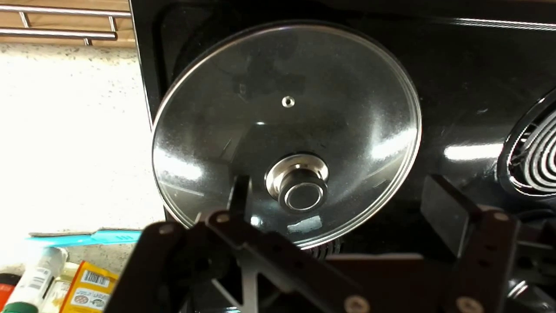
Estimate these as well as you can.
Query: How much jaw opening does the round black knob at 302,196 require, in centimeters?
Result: 4.2
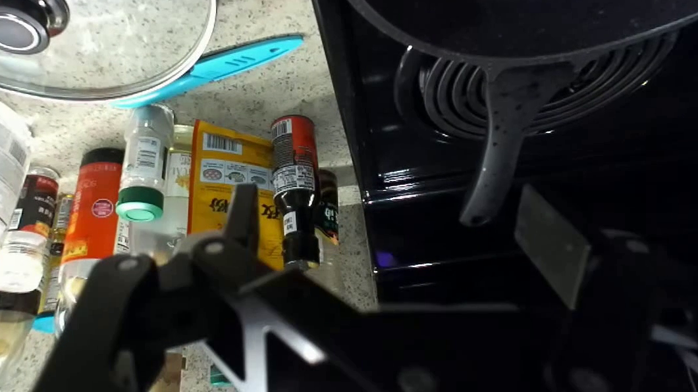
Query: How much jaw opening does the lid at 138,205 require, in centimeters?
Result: 3.9
